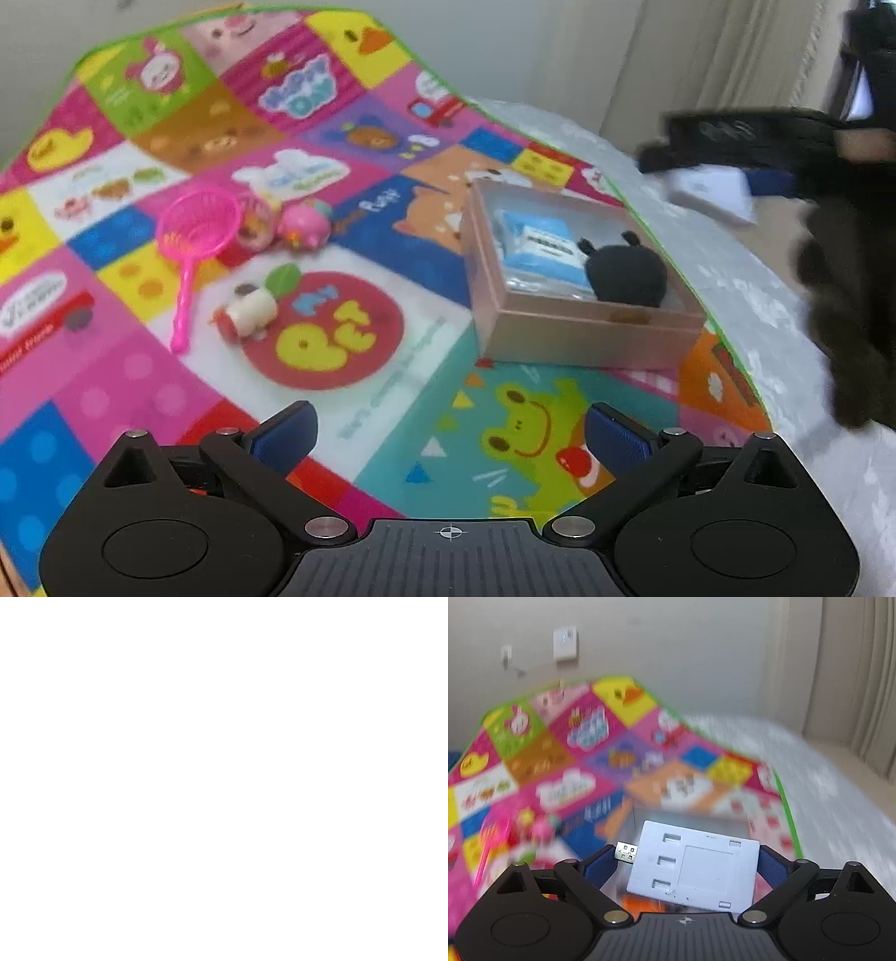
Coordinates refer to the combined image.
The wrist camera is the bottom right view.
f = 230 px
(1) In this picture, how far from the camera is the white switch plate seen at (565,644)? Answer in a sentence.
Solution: It's about 98.1cm away.
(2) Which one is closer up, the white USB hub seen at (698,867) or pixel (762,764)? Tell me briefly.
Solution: Closer: the white USB hub seen at (698,867)
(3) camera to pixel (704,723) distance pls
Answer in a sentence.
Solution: I'd estimate 101.6cm.
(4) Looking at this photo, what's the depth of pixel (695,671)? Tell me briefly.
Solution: 114.6cm, roughly.
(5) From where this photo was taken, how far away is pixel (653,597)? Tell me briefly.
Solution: Estimated at 92.5cm.
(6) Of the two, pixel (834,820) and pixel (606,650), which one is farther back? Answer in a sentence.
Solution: It's pixel (606,650).
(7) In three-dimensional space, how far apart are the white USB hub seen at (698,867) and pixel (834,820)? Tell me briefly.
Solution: Close to 50.7cm.
